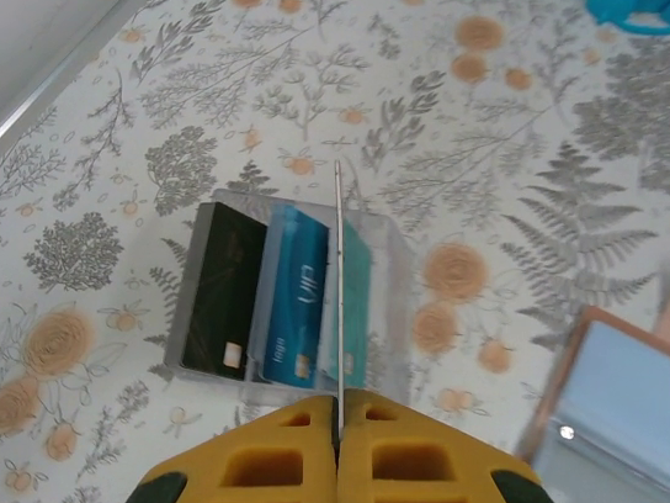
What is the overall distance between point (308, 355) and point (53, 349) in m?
0.164

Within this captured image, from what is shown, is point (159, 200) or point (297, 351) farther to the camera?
point (159, 200)

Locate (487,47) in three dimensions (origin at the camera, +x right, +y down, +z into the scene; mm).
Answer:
(125, -168, 393)

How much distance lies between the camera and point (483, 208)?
33.3 cm

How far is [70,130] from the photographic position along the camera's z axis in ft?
1.176

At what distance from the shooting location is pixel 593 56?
0.390 meters

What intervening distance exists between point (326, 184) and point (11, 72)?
0.965 ft

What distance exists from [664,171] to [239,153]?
30.6cm

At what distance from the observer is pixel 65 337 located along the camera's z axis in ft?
0.971

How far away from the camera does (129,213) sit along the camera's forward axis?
330mm

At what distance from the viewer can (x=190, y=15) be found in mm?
407

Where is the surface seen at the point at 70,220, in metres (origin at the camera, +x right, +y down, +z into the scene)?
(-0.181, -0.022, 0.328)

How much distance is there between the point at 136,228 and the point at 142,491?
0.956 feet

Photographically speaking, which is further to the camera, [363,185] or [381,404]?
[363,185]

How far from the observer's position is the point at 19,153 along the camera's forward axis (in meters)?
0.350

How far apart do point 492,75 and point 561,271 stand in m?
0.168

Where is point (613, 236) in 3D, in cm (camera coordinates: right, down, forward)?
(18.7, -1.0, 32.5)

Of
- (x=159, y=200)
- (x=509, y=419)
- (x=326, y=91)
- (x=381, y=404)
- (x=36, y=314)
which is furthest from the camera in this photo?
(x=326, y=91)

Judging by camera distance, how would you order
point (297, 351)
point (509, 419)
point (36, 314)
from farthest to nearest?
point (36, 314) → point (509, 419) → point (297, 351)

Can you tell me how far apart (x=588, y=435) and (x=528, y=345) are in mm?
56

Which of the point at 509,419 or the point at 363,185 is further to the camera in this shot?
the point at 363,185

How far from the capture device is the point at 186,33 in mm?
398

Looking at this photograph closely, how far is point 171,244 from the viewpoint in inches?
12.64
